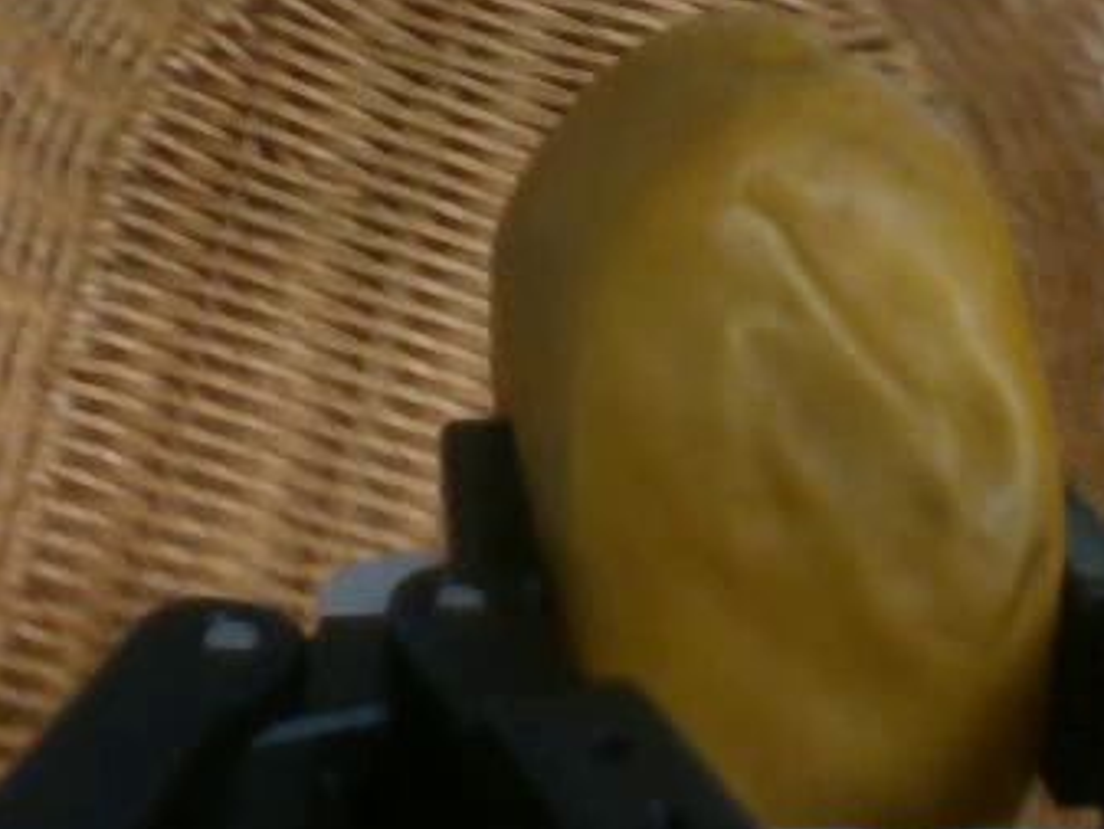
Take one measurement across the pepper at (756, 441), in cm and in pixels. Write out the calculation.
Actual size: about 4.0 cm
Edge pixels: (532, 496), (1044, 371)
Apparent size = sqrt((1044 - 532)^2 + (496 - 371)^2) = 527 px
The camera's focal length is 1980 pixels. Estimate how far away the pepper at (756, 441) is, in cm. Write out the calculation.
Distance = focal length * actual size / apparent size = 1980 * 4.0 / 527 = 15.0 cm
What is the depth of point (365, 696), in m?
0.14
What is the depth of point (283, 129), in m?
0.40
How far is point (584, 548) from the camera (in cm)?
14.5
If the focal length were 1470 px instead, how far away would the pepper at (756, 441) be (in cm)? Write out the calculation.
Distance = focal length * actual size / apparent size = 1470 * 4.0 / 527 = 11.2 cm
